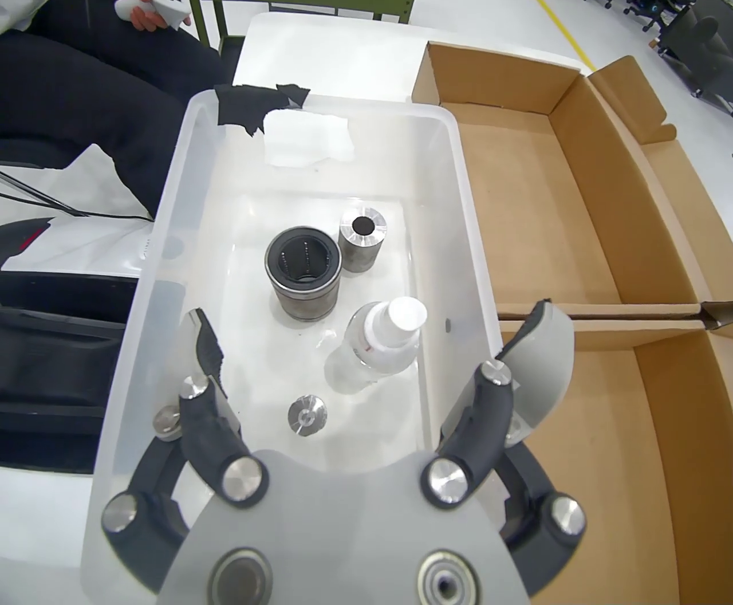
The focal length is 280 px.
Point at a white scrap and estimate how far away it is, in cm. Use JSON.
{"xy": [307, 141], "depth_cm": 22.4}
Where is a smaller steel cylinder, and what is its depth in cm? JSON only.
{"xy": [363, 239], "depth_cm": 21.4}
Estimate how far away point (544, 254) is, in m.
0.286
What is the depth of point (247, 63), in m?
0.350
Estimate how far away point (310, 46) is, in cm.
37.5
